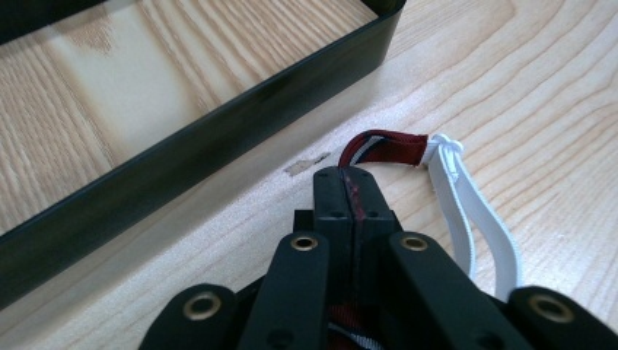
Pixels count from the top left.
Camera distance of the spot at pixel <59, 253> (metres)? 0.094 metres
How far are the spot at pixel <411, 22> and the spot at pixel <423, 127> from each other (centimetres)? 5.9 centimetres
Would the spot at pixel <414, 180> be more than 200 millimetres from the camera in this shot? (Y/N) N
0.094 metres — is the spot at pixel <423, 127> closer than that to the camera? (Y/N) N
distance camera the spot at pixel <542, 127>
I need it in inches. 5.1 inches
